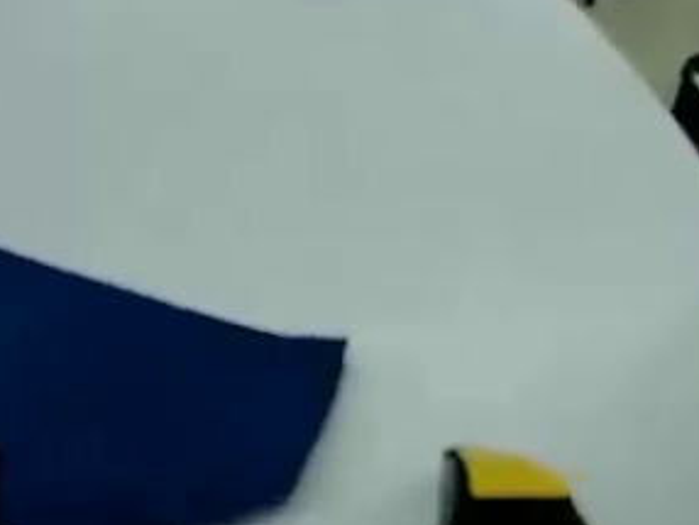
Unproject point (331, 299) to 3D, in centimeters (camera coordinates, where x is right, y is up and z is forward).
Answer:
(-0.6, -1.2, 17.5)

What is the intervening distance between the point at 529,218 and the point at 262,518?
0.464 feet

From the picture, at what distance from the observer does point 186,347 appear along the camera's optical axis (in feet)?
0.53

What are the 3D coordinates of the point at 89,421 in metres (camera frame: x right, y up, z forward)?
(-0.080, -0.053, 0.144)

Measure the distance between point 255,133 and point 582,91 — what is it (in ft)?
0.56

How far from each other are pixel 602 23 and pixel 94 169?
2197 mm

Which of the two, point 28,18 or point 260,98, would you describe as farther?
point 28,18

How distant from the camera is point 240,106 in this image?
231 millimetres

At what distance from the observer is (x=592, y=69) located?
251 millimetres

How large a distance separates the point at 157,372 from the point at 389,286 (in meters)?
0.08

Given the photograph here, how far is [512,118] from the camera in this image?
0.23m

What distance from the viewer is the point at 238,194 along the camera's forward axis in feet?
0.66

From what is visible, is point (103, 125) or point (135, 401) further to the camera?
point (103, 125)

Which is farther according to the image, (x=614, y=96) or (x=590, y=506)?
(x=614, y=96)

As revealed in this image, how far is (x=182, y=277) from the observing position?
0.18 metres

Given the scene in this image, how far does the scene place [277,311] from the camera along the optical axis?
0.562 feet

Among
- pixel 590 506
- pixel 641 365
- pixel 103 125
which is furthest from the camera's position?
pixel 103 125

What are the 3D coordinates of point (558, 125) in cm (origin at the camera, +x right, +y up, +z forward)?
(10.2, 6.0, 22.4)

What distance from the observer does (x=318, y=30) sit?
26.7cm

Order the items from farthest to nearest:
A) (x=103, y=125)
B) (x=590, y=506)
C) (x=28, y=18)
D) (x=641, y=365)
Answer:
(x=28, y=18) > (x=103, y=125) > (x=641, y=365) > (x=590, y=506)

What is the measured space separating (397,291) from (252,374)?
0.182 ft

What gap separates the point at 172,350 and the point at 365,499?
0.08 metres

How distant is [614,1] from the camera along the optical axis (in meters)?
1.92
